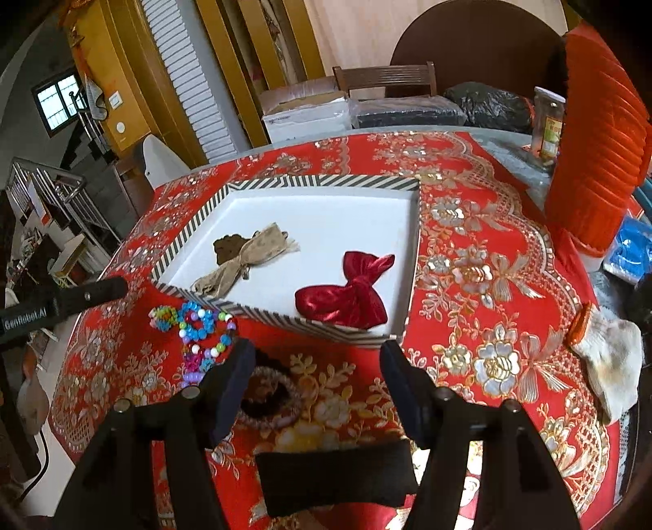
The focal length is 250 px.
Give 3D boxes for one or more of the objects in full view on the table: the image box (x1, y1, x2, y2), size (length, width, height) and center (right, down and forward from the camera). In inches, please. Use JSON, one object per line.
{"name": "white striped box lid", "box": [150, 174, 420, 349], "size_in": [10.2, 9.2, 1.2], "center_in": [-1.0, -1.0, 11.3]}

